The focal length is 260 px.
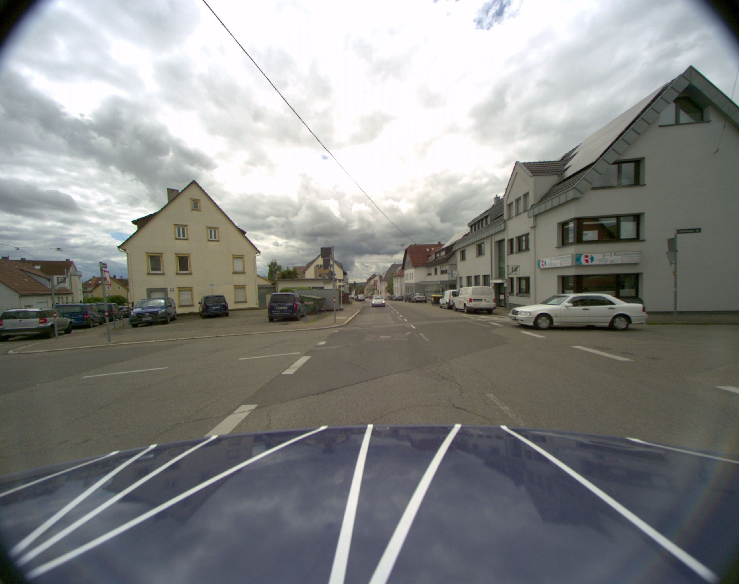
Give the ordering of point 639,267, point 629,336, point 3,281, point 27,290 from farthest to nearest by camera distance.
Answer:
point 27,290 → point 3,281 → point 639,267 → point 629,336

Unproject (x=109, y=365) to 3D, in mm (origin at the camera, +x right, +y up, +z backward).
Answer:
(-7411, -1989, -7351)

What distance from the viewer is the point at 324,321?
16499 mm

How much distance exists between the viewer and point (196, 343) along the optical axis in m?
10.4

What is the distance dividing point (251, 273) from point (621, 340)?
92.1ft

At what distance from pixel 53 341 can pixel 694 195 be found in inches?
1288

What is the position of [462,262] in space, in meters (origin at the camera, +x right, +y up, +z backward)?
(11.35, 4.03, -32.04)

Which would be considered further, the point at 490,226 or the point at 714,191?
the point at 490,226

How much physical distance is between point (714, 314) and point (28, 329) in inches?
1353

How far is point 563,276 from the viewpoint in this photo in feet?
49.2

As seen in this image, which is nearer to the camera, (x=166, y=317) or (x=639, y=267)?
(x=639, y=267)

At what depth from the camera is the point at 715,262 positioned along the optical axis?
41.7 ft

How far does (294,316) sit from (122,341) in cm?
757

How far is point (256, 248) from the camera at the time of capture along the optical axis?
27173mm

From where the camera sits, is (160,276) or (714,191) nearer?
(714,191)

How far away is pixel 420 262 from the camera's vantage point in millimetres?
59457

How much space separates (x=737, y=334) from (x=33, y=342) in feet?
97.9

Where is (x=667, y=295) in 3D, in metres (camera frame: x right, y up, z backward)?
(14.94, -0.05, -13.08)

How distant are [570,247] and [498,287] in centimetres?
941

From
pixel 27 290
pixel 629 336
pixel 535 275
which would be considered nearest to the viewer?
pixel 629 336

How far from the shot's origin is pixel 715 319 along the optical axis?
11872mm

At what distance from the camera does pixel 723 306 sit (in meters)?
12.8

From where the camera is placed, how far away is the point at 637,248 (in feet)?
43.1
